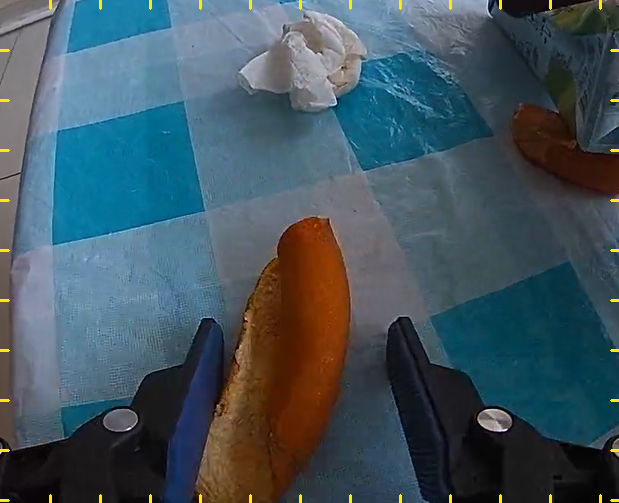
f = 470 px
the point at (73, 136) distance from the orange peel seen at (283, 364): 12.9 cm
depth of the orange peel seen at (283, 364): 10.7 cm
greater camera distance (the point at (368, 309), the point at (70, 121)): the point at (70, 121)
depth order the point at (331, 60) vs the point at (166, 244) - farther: the point at (331, 60)
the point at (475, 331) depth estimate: 12.9 cm
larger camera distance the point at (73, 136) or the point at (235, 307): the point at (73, 136)
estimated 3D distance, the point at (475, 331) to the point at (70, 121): 17.2 cm
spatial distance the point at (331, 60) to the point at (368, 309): 9.9 cm
